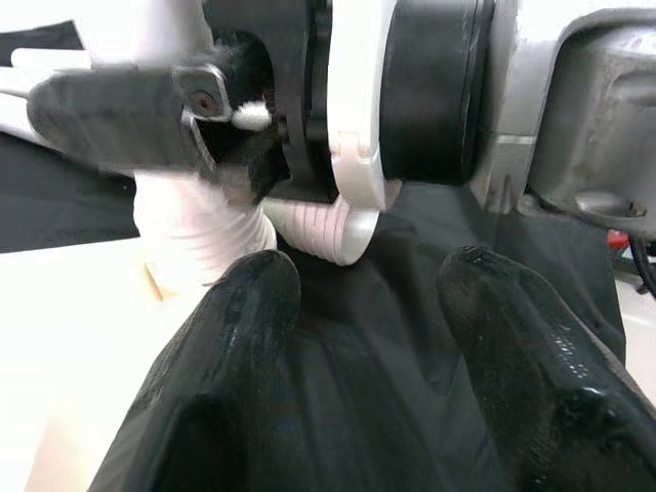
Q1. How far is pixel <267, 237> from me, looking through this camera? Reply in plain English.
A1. Maybe 16.1cm.

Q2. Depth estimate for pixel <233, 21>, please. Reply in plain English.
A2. Looks like 7.9cm.

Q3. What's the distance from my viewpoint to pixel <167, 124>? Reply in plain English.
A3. It's roughly 8.1cm from the lens.

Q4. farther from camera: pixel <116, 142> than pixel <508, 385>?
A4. Yep

